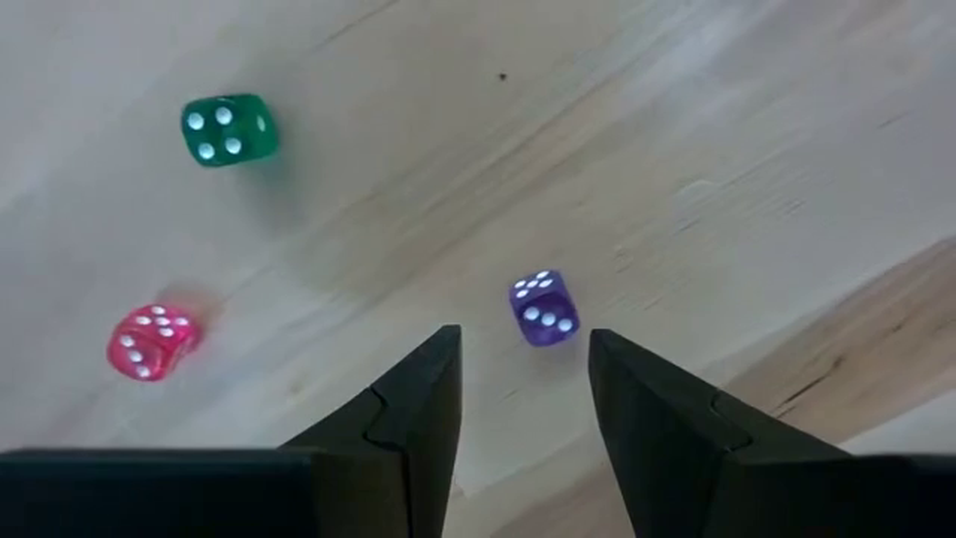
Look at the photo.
Would pushing the red die at x=157, y=335 toward the gripper mean moving it rightward in the camera's view?
=> yes
With scissors working up from the picture's bottom, which of the red die at x=157, y=335 or the green die at x=227, y=124 do they reach first?
=> the red die
From the camera's view, to sweep the red die at x=157, y=335 away from the gripper, do you sweep to the right?
=> no
